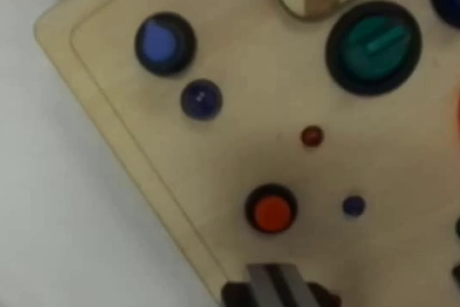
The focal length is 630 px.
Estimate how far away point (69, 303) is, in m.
0.223
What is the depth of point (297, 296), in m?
0.150
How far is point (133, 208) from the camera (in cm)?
21.0
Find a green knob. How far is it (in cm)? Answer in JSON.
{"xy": [375, 50], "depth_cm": 14.3}
